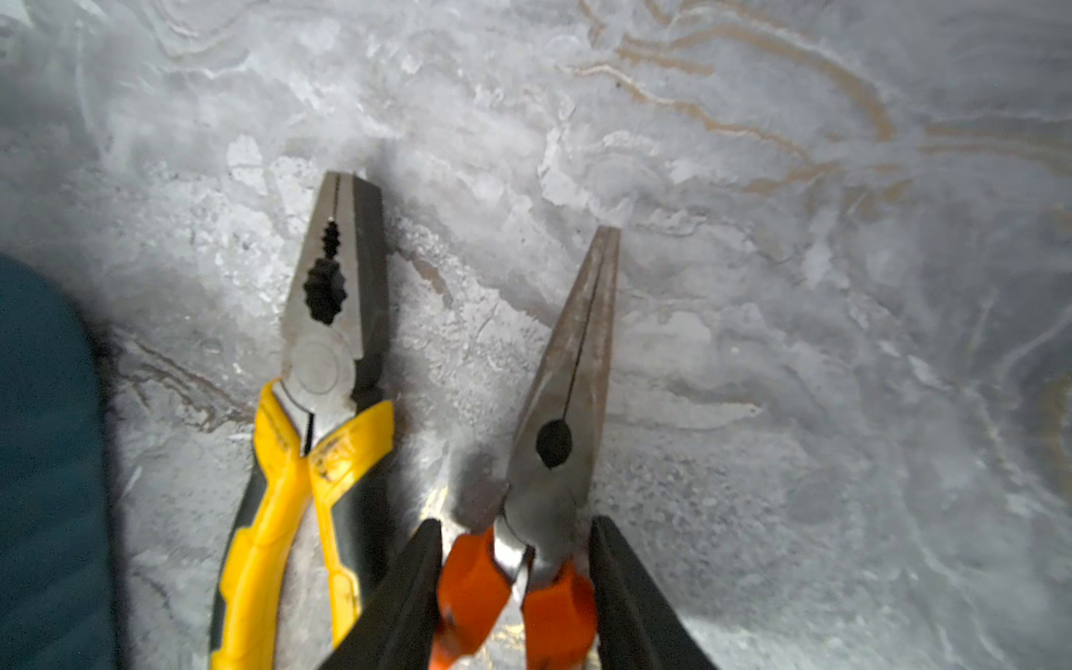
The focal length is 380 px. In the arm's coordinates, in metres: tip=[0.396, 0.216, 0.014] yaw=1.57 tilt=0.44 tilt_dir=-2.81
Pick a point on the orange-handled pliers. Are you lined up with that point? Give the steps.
Orange-handled pliers: pixel (530, 538)
Going straight down, the gripper lands at: (521, 542)
Error right in the image ~ 0.004 m
Error up in the image ~ 0.007 m
Image right, in the arm's axes = (cos(yaw), sin(yaw)) = (cos(1.57), sin(1.57)) = (0.001, 1.000)
Image up, in the arm's axes = (-sin(yaw), cos(yaw)) = (-1.000, 0.001)
Move = error right * image right + error up * image up = 0.004 * (0.001, 1.000) + 0.007 * (-1.000, 0.001) = (-0.007, 0.004) m
New position = tip + move = (0.396, 0.216) + (-0.007, 0.004) = (0.389, 0.220) m
Distance to move = sqrt((-0.007)**2 + 0.004**2) = 0.008 m
Lined up (within 0.02 m)? 0.008 < 0.02, so yes
